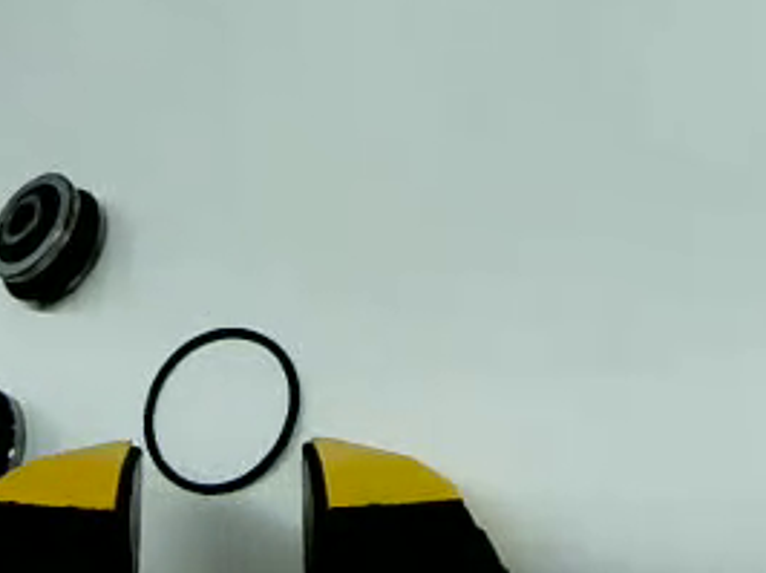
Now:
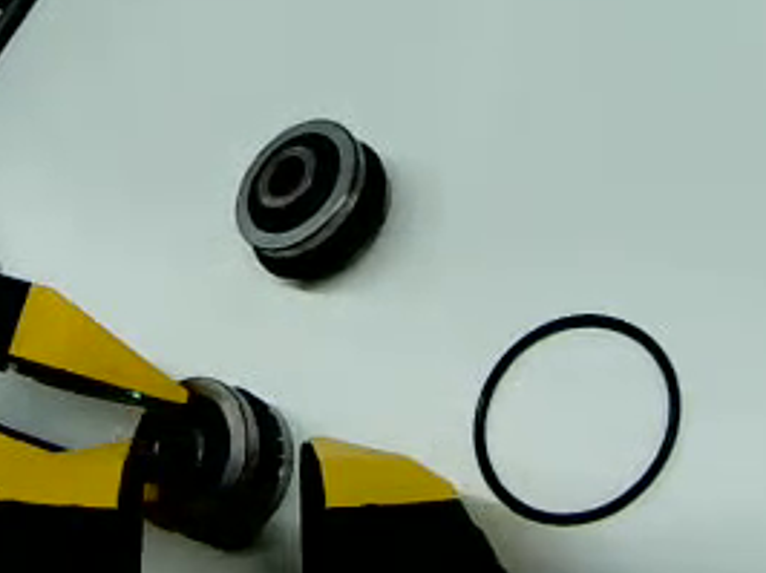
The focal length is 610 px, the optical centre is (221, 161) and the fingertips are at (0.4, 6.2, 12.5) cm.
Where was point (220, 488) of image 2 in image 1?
out of view
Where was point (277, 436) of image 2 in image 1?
[11, 423]
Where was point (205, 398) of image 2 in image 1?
out of view
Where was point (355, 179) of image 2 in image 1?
[69, 219]
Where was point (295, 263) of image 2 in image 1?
[27, 287]
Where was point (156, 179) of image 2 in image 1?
out of view
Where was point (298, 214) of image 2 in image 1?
[26, 248]
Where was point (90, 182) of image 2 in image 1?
out of view
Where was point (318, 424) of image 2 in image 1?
[48, 414]
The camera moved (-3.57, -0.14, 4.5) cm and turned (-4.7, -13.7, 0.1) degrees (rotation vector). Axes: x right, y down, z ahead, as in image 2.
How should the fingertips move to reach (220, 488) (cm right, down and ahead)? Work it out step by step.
Match in image 1: out of view, so can't triangulate
Estimated depth: about 12.3 cm
Right of the camera: about 0.0 cm
Down from the camera: about 7.3 cm
Offset = (right, down, depth) - fingertips = (0.0, 7.3, 12.3) - (0.4, 6.2, 12.5) = (-0.4, 1.1, -0.2) cm
Between the fingers? maybe
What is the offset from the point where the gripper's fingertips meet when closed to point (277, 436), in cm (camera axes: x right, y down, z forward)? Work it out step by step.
Match in image 1: (11, 423)
Lens distortion: too large to triangulate
Estimated depth: about 13.5 cm
Right of the camera: about 1.3 cm
Down from the camera: about 6.6 cm
Offset = (right, down, depth) - fingertips = (1.3, 6.6, 13.5) - (0.4, 6.2, 12.5) = (0.9, 0.4, 1.0) cm
Between the fingers? maybe
